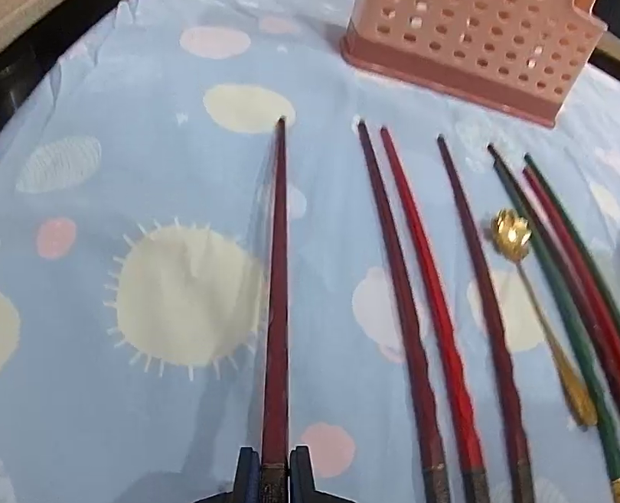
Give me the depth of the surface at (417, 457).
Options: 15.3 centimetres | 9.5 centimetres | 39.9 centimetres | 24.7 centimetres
15.3 centimetres
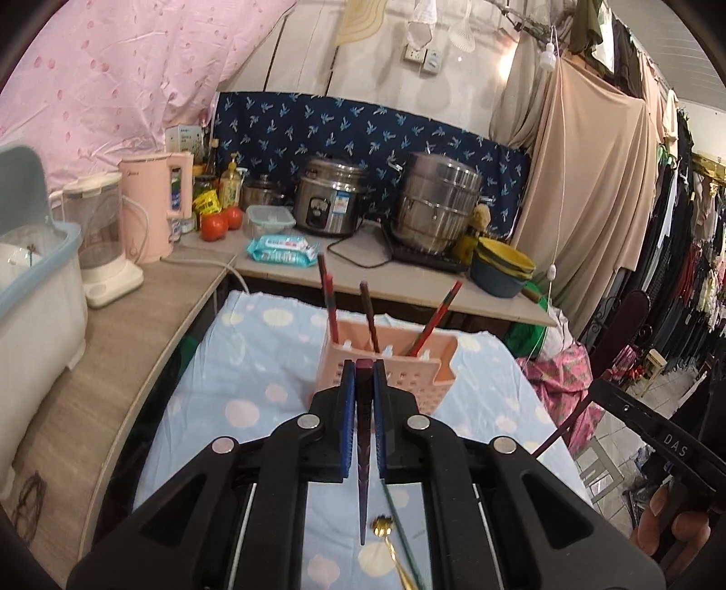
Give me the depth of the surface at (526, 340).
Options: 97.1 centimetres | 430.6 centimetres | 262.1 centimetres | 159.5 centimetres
97.1 centimetres
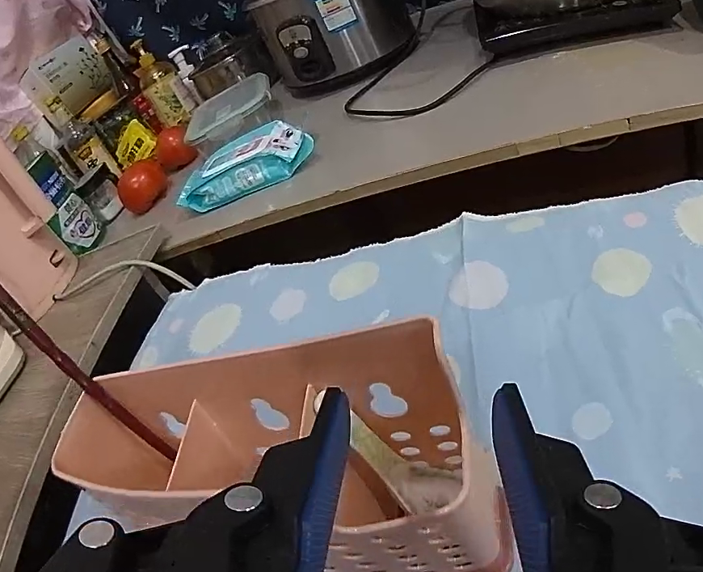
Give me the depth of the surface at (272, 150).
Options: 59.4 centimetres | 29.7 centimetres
59.4 centimetres
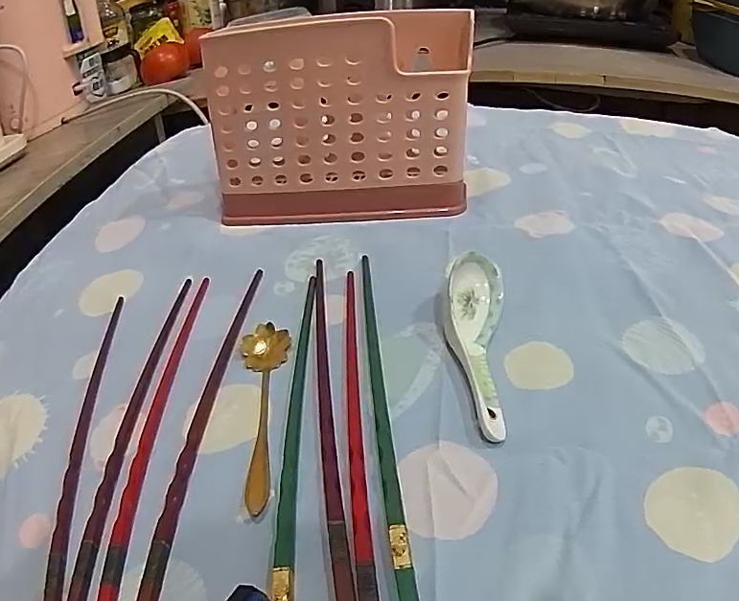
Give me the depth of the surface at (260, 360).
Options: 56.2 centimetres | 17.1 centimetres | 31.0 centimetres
31.0 centimetres
